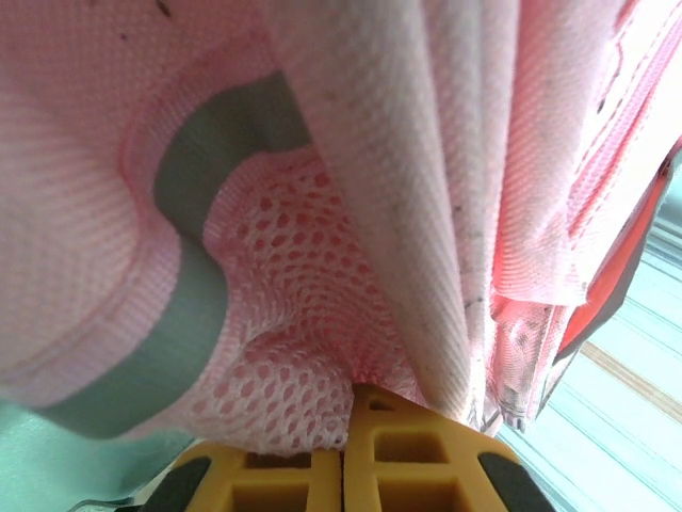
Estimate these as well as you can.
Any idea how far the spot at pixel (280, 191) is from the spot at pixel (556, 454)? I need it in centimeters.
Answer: The distance is about 79.3 cm.
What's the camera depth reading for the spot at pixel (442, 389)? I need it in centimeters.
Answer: Close to 7.8 cm.
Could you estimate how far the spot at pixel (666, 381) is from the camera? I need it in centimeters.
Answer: It's about 66.0 cm away.
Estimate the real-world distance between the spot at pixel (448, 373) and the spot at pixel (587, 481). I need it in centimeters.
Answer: roughly 76.1 cm
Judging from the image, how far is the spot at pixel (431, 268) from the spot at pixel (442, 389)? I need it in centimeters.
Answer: Somewhere around 2.9 cm.
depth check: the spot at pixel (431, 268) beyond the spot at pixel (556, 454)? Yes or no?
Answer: no
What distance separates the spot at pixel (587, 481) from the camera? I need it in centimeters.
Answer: Close to 64.5 cm.
